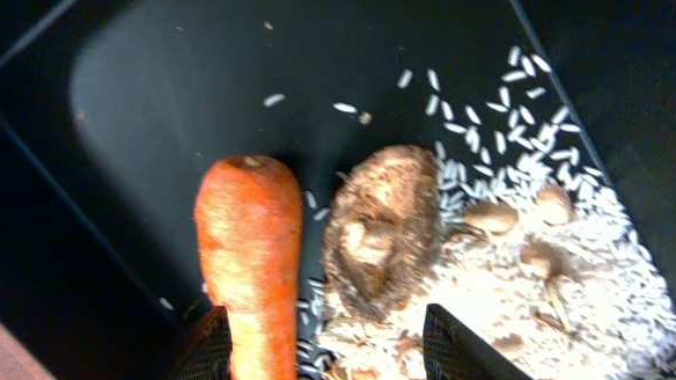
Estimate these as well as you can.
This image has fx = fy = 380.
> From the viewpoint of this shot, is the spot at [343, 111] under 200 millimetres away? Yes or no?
Yes
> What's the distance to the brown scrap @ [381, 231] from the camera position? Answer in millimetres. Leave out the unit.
112
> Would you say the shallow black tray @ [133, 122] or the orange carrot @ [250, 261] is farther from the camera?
shallow black tray
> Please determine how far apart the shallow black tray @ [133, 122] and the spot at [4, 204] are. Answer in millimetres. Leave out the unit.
49
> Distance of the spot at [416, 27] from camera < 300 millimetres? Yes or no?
Yes
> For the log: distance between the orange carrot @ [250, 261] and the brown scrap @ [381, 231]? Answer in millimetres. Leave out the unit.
39
